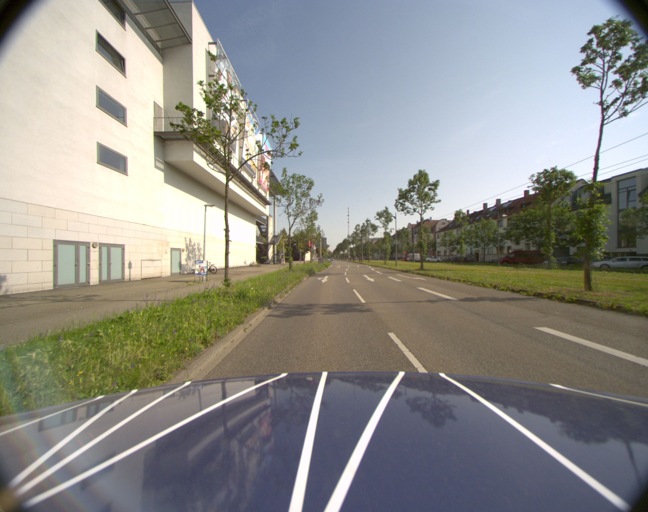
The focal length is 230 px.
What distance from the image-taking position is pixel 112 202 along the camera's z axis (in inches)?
497

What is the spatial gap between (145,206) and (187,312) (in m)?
13.1

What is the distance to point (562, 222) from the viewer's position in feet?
107

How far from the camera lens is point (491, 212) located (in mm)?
58673

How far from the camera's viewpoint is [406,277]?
674 inches

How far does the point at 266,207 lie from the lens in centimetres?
3675

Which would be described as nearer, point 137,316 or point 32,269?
point 137,316

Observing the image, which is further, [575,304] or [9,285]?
[9,285]

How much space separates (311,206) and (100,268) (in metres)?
13.3

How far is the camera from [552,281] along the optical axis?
40.7 ft

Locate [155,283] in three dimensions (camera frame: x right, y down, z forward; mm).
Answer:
(-10153, 1480, 13601)

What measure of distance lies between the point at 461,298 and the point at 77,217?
17.5m

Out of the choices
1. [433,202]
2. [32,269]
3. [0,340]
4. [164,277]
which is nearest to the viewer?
[0,340]

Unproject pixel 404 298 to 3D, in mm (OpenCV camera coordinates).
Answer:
(3074, 1562, 8859)

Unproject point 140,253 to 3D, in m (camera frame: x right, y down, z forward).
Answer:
(-11.78, -0.32, 14.48)

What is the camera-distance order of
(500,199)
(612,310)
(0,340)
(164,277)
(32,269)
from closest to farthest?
(0,340) < (612,310) < (32,269) < (164,277) < (500,199)

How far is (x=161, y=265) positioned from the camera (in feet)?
53.7

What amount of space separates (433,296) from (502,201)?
6556 cm

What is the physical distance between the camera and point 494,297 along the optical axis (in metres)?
8.51

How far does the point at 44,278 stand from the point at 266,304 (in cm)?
1021

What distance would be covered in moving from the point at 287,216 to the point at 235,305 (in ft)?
42.4

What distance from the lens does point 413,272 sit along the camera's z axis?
759 inches

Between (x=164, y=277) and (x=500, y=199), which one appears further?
(x=500, y=199)
